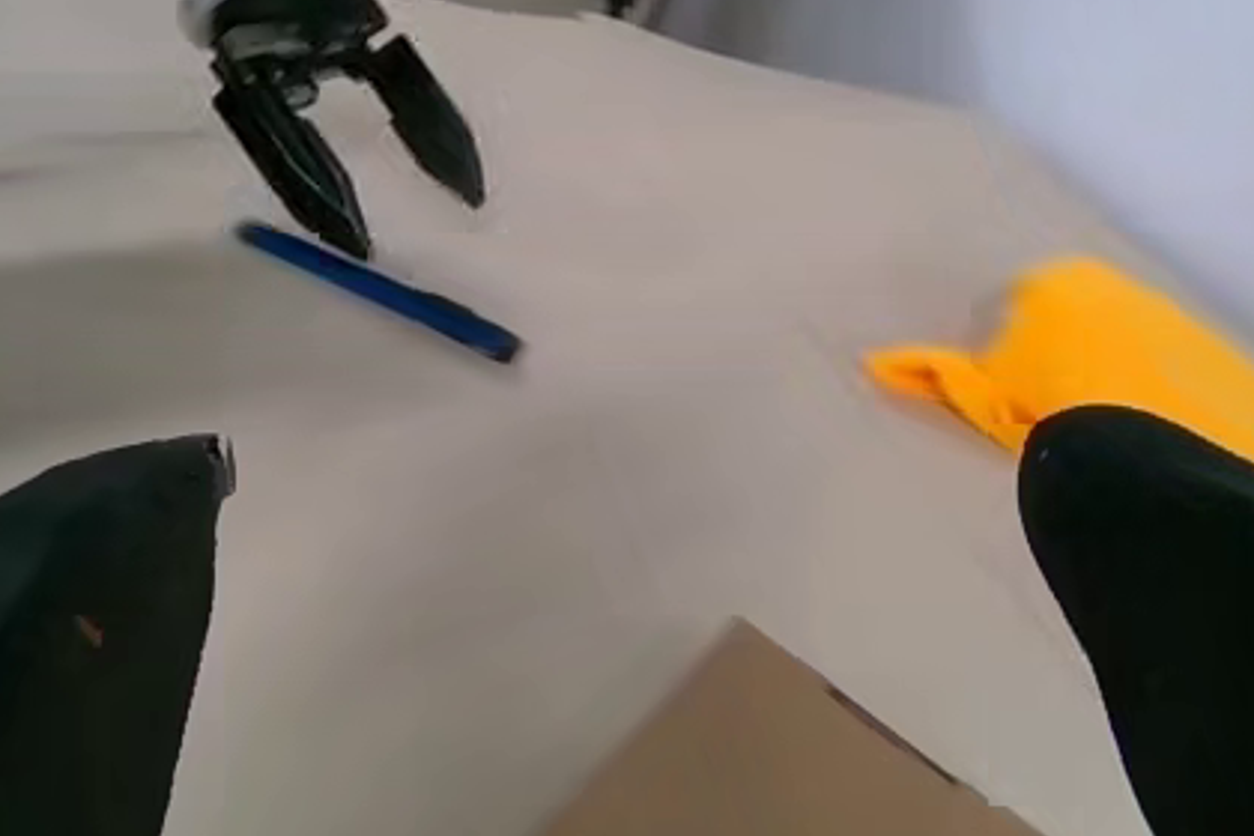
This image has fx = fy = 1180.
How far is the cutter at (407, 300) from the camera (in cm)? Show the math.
Actual size ≈ 12.7 cm
Endpoints: (242, 224), (519, 351)
Size in pixels = √((519 − 242)² + (351 − 224)²) = 305 px
Depth = focal length × actual size ÷ size in pixels = 1180 × 12.7 ÷ 305 = 49.1 cm
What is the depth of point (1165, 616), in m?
0.081
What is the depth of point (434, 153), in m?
0.452
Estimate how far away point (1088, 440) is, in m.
0.094
